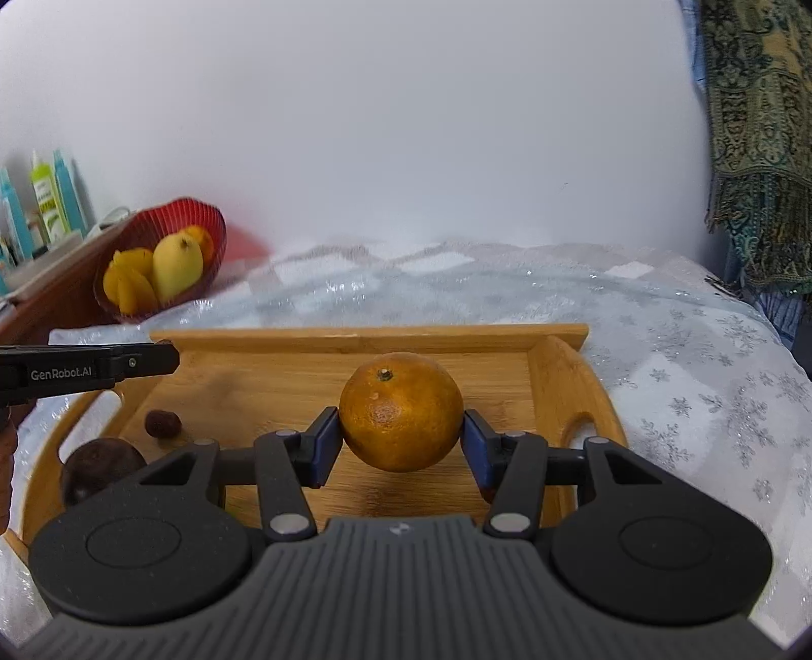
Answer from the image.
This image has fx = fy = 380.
- Imagine showing someone this image flipped left-to-right; which object would they see farther left, the orange mandarin at column 401, row 411 or the dark round fruit at column 99, row 470?
- the orange mandarin
- To stack the orange mandarin at column 401, row 411 on top of the dark round fruit at column 99, row 470, which way across the picture must the orange mandarin at column 401, row 411 be moved, left or right?
- left
